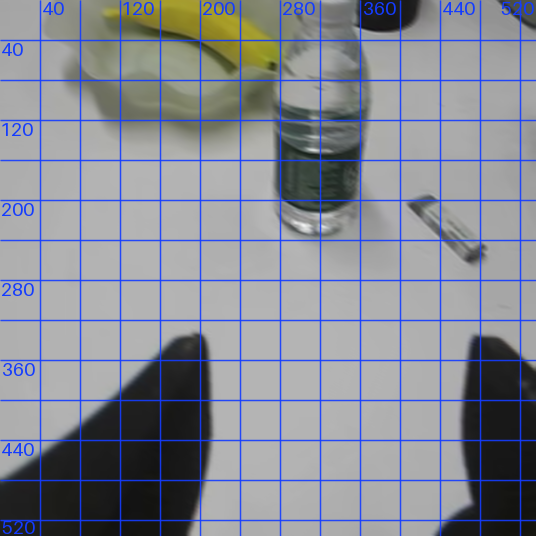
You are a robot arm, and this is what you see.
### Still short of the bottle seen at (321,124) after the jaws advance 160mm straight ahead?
yes

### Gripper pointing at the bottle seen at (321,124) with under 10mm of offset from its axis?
no

